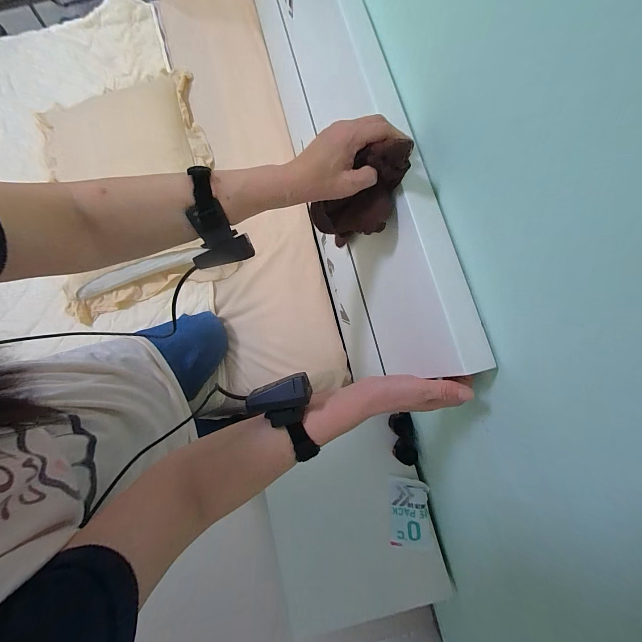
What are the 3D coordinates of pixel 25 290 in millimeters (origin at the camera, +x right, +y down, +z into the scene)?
(-876, -89, 829)

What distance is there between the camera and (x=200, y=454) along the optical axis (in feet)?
0.973

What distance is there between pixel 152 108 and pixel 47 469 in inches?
47.13

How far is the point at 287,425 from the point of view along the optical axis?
0.984 ft

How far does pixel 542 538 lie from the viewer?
652mm

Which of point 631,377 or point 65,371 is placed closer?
point 65,371

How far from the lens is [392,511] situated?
0.699m

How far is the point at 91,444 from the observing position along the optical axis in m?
0.384

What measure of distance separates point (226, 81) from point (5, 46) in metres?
0.957

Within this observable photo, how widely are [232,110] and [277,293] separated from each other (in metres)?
0.818

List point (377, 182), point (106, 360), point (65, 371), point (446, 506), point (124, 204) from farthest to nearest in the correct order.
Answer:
point (446, 506), point (106, 360), point (65, 371), point (377, 182), point (124, 204)

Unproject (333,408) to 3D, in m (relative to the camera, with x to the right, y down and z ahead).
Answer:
(0.014, 0.097, 0.308)

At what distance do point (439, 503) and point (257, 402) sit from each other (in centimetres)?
64.0

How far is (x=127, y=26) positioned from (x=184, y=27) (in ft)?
0.682

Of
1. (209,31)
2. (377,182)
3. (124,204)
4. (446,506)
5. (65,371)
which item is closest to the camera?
(124,204)

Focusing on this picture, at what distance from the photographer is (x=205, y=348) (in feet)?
2.272

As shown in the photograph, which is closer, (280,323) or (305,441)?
(305,441)

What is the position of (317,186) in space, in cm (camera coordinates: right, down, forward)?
(-0.4, -14.3, 29.8)

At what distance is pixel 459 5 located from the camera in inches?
61.48

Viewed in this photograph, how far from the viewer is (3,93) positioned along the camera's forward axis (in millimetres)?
1146

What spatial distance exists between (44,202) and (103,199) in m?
0.044

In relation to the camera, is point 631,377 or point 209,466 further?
point 631,377

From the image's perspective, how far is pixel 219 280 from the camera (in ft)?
2.788
